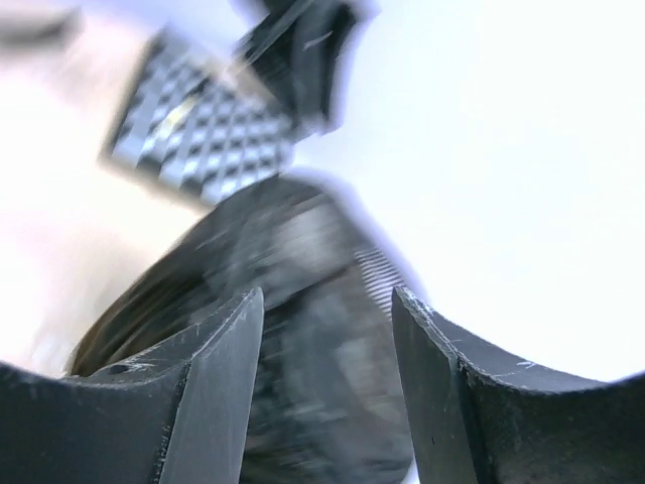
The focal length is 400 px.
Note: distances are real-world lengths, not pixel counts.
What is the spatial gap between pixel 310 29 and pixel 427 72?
460 millimetres

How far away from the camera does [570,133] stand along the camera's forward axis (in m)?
0.59

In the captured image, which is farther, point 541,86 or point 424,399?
point 541,86

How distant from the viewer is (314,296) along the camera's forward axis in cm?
28.0

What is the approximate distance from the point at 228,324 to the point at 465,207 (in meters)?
0.65

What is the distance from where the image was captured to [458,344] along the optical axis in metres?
0.09

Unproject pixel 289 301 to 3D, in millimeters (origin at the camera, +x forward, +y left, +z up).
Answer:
(265, 27, -36)

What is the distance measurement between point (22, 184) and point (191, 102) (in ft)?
0.98

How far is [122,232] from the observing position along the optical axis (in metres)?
0.52

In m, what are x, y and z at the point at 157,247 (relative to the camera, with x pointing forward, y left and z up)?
(0.545, 0.239, 0.001)

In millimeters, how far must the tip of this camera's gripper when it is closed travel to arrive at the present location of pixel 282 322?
119

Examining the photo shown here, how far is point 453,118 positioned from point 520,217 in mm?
210

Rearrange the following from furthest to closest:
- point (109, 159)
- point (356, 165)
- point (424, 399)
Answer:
point (356, 165) → point (109, 159) → point (424, 399)

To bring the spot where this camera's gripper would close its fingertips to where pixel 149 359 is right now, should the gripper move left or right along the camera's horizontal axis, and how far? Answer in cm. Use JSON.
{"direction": "left", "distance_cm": 3.6}

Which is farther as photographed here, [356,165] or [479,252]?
[356,165]

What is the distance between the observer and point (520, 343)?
646 mm

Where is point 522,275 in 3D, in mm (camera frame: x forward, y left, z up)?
(640, -311, -45)

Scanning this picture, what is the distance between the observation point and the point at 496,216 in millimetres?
660

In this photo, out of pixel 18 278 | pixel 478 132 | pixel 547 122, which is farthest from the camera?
pixel 478 132

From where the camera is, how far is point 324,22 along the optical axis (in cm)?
32.8

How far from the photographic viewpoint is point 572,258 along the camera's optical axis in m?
0.59

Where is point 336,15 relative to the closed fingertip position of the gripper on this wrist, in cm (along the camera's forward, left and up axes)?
(18.3, -0.6, 21.4)

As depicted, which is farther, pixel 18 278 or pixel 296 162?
pixel 296 162

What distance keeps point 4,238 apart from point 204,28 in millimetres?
602

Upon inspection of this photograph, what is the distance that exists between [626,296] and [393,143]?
0.46 metres

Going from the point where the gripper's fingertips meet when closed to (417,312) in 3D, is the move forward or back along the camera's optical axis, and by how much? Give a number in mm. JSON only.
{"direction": "back", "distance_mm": 35}

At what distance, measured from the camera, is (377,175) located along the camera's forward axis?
2.615ft
